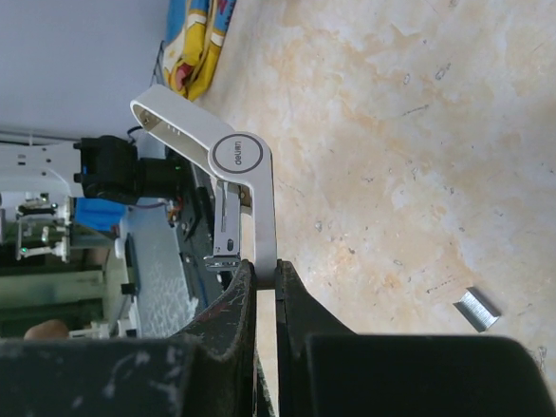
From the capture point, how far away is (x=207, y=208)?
20.71 inches

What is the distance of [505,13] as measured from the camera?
182mm

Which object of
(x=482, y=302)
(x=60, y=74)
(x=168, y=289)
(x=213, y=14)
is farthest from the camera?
(x=60, y=74)

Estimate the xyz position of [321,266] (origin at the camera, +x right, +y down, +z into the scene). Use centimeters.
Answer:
(3.5, 4.8, 30.4)

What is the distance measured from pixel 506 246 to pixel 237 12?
40.0 cm

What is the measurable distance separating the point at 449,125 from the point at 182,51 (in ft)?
1.481

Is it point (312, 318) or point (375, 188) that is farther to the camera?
point (375, 188)

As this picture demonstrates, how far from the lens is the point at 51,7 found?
0.629 meters

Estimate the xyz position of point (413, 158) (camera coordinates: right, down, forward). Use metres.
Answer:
(0.083, -0.031, 0.228)

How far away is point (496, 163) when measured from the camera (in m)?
0.185

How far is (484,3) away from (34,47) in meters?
0.750

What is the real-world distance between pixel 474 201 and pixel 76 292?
217.46 inches

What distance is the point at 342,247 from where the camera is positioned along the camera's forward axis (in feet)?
0.928

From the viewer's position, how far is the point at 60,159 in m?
0.486

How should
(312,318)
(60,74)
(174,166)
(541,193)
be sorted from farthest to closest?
(60,74)
(174,166)
(541,193)
(312,318)

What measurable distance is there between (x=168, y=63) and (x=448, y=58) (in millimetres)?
477

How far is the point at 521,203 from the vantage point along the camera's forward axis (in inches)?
6.87

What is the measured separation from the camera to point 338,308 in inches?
11.23

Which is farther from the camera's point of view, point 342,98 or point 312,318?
point 342,98

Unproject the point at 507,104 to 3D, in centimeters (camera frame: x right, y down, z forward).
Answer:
(11.3, -5.1, 18.1)

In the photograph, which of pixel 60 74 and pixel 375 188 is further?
pixel 60 74

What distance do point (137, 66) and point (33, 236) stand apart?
320.5 cm

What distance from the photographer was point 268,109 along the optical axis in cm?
38.1
